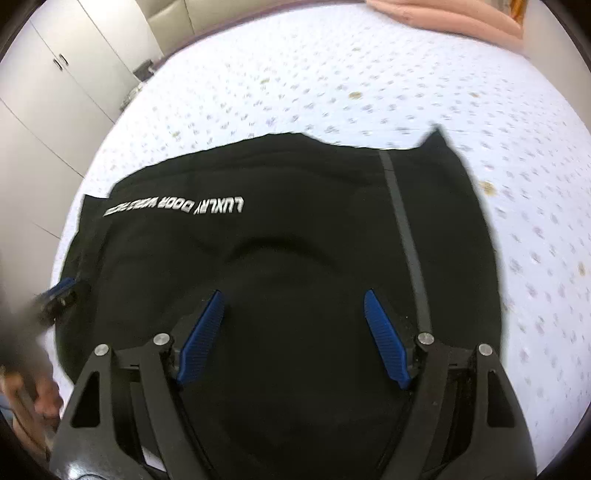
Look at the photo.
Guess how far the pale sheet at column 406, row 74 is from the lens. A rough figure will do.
288 mm.
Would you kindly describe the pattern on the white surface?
Small scattered specks
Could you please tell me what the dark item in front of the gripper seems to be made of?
It seems to be made of soft black fabric.
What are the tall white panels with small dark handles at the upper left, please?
Cabinet or wardrobe doors
